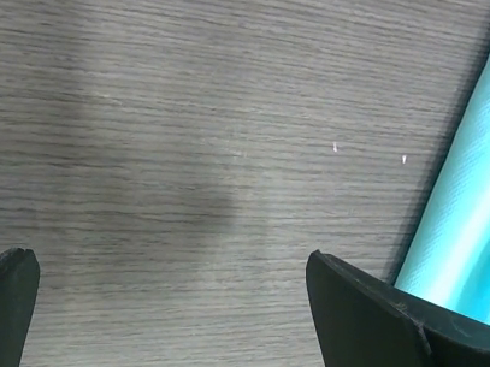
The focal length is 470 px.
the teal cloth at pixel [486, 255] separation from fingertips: 6 inches.
